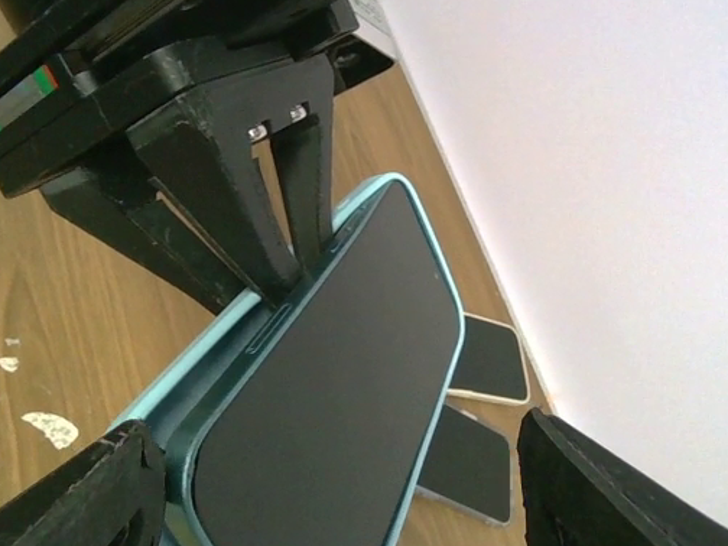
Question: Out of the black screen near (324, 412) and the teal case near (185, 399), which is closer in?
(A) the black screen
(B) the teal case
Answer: (B) the teal case

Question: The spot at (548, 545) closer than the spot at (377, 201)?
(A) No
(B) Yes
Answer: (B) Yes

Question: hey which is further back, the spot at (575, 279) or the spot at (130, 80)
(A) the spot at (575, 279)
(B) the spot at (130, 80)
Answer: (A) the spot at (575, 279)

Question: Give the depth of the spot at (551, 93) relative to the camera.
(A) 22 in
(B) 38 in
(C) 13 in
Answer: (A) 22 in

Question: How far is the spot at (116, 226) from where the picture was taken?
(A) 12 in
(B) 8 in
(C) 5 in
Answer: (C) 5 in

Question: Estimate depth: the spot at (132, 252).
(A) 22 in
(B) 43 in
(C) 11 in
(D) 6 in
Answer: (D) 6 in

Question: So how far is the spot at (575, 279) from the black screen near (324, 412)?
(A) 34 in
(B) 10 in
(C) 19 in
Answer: (C) 19 in

